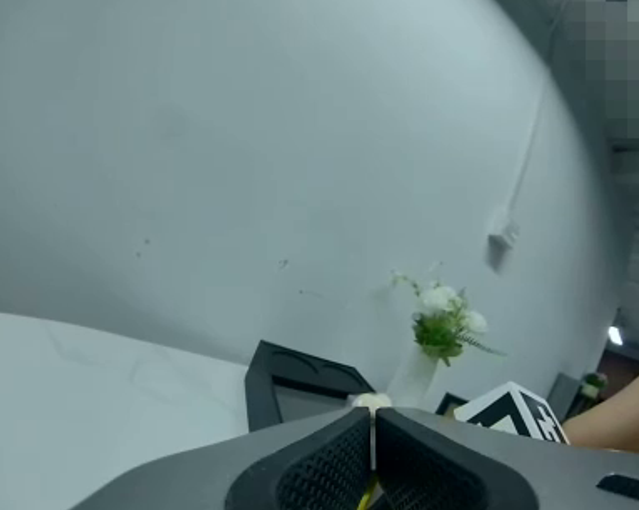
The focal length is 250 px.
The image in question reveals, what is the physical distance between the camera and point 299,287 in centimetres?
50.3

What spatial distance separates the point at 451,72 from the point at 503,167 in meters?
0.321

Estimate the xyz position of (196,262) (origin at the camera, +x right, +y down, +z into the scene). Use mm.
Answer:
(-224, 10, 450)

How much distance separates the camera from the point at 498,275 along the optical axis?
66.7 centimetres

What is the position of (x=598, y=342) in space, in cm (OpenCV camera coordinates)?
(201.9, 59.5, 110.5)

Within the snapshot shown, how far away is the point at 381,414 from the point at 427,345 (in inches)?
15.52

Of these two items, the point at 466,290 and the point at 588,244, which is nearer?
the point at 466,290

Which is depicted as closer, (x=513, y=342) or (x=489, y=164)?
(x=489, y=164)

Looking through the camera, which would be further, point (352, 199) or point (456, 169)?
point (456, 169)

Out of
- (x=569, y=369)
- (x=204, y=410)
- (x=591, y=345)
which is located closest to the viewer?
(x=204, y=410)

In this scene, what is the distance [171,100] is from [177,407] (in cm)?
50.1

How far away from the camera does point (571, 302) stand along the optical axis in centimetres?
86.5

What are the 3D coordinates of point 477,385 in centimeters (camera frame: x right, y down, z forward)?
(53.6, 44.9, 68.8)

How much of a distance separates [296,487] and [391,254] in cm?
53.1

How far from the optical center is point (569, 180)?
2.548 feet

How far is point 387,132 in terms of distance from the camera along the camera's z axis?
533 mm

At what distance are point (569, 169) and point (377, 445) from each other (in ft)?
4.423

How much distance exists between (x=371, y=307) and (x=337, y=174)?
11.69 inches

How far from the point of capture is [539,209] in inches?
28.01

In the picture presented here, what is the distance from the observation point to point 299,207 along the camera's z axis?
1.624 feet

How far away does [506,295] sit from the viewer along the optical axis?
687mm

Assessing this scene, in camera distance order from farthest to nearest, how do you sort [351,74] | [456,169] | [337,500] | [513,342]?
[513,342], [456,169], [351,74], [337,500]

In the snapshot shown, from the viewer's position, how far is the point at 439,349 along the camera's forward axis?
418 millimetres
